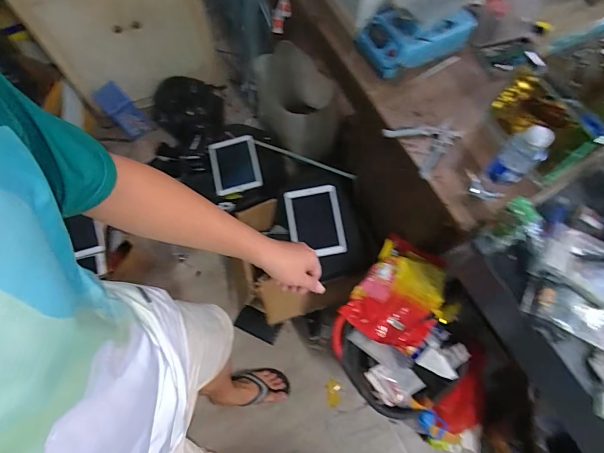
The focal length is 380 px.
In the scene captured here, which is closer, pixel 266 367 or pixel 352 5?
pixel 352 5

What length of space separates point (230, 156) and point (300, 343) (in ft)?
2.483

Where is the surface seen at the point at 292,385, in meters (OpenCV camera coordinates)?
(-0.030, 0.552, 1.330)

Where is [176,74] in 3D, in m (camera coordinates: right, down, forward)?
(-0.521, -0.634, 1.589)

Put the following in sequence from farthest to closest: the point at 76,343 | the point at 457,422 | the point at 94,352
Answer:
the point at 457,422
the point at 94,352
the point at 76,343

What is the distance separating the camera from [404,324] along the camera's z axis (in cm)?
99.5

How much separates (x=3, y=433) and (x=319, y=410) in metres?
1.205

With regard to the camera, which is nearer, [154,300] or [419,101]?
[154,300]

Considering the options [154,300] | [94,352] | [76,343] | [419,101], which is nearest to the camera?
[76,343]

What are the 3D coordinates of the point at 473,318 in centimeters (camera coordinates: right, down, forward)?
(57.1, 30.7, 124.7)

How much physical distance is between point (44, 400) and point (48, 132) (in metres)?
0.200

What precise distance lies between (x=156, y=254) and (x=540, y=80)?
1.294 m

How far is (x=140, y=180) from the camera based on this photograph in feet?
1.525

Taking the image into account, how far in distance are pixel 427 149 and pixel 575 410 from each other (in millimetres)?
766

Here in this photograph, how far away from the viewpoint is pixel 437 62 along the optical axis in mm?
888

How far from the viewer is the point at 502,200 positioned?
74.8 cm

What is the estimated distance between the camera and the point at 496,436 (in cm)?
111.3

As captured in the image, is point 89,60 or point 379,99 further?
point 89,60

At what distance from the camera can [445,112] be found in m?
0.860

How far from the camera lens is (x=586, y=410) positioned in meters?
0.923

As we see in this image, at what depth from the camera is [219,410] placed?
4.268 ft

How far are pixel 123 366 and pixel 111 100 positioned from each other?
1500mm

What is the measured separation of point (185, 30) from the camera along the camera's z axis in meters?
1.444
